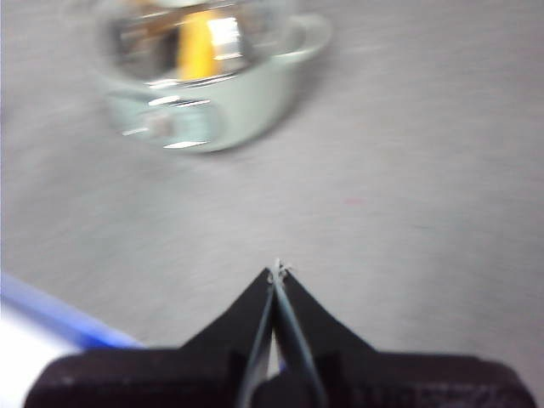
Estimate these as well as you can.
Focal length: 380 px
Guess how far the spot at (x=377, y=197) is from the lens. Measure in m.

0.488m

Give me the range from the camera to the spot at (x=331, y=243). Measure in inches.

18.1in

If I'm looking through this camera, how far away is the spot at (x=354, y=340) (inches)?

3.4in

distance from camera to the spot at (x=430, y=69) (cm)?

58.9cm

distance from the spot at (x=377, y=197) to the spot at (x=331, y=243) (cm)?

8.9cm

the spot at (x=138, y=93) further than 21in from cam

no

